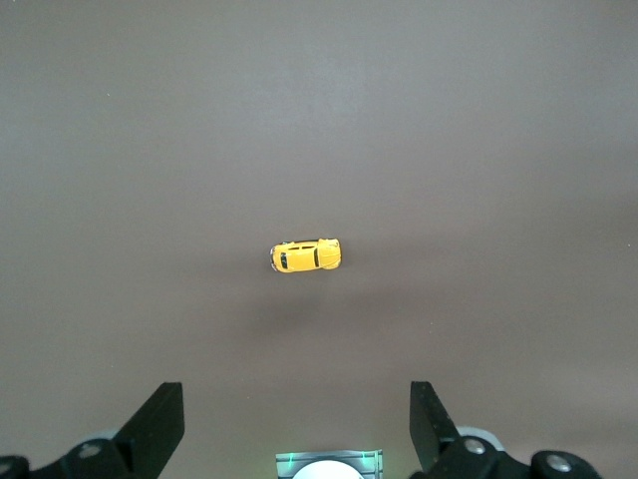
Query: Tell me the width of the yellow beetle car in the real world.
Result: approx. 46 mm
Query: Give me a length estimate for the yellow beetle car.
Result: approx. 108 mm
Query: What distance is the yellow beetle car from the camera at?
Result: approx. 585 mm
